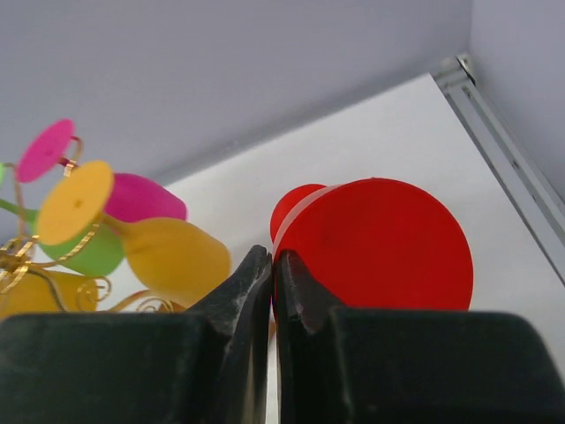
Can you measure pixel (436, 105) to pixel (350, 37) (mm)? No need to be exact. 185
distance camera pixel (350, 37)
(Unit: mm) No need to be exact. 574
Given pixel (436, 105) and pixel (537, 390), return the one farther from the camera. pixel (436, 105)
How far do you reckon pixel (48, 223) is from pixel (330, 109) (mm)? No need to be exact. 549
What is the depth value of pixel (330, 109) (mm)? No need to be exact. 689
